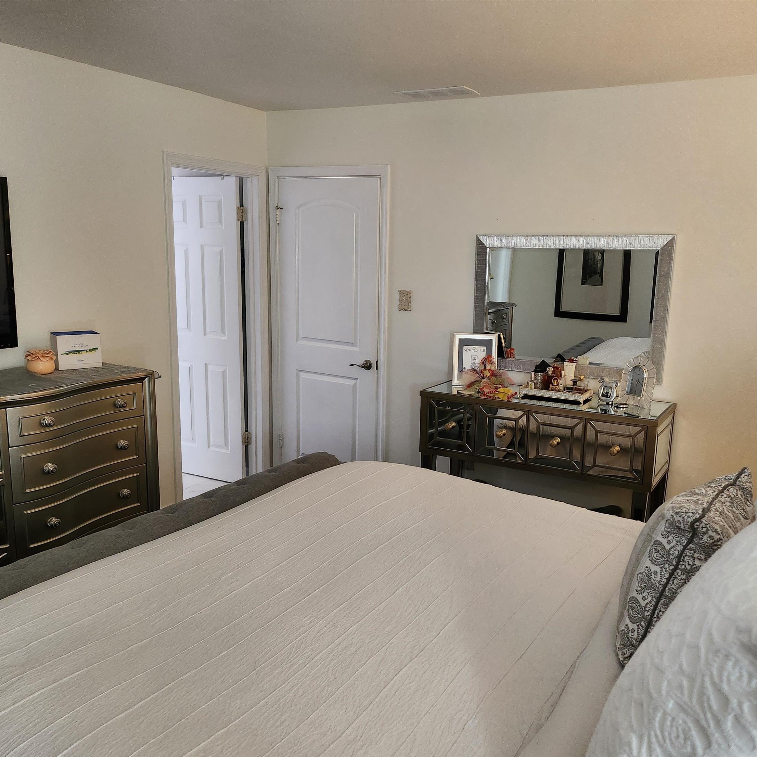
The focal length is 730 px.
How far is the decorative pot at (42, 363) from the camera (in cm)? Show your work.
Opposite edges: (24, 358), (55, 358)
Actual size ≈ 13.9 cm
Size in pixels = 55 − 24 = 31 px
Distance = focal length × actual size ÷ size in pixels = 730 × 13.9 ÷ 31 = 327.3 cm
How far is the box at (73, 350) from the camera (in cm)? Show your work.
Opposite edges: (51, 346), (100, 346)
Actual size ≈ 23.2 cm
Size in pixels = 100 − 51 = 49 px
Distance = focal length × actual size ÷ size in pixels = 730 × 23.2 ÷ 49 = 345.6 cm
